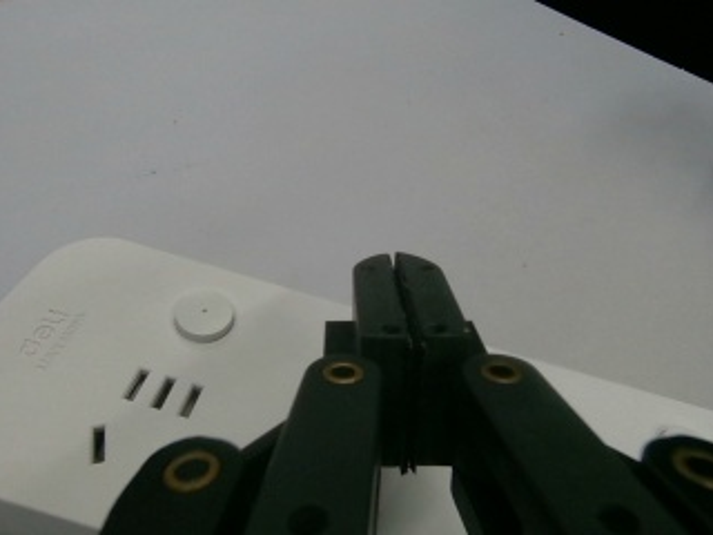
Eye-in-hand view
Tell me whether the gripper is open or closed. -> The gripper is closed, with its two fingertips pressed together.
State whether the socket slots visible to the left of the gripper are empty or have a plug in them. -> The visible socket slots are empty.
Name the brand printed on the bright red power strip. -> The power strip is white rather than red, and the brand on it reads "deli".
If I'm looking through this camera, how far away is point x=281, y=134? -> 22.9 centimeters.
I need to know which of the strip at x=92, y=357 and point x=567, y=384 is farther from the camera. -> Point x=567, y=384.
